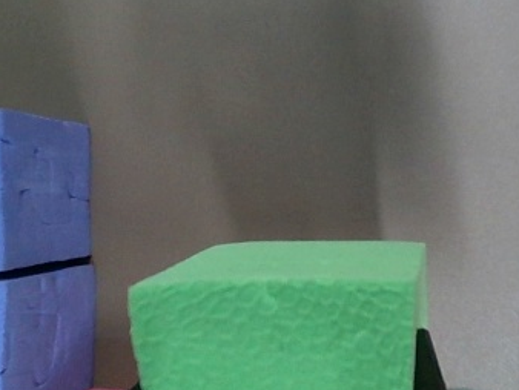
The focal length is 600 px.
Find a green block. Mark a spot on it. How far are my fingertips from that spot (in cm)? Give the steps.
Where the fingertips would meet: at (303, 357), depth ~ 16.4 cm
Green block: at (275, 346), depth ~ 11.5 cm
Ahead = object depth - fingertip depth = 11.5 - 16.4 = -4.9 cm
Right of the fingertips ~ -0.2 cm
Down from the fingertips ~ -2.0 cm
Distance = sqrt(ahead**2 + right**2 + down**2) = sqrt((-4.9)**2 + (-0.2)**2 + (-2.0)**2) = 5.3 cm
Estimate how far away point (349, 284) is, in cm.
11.4
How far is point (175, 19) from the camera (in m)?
0.285
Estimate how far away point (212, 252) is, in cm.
17.5
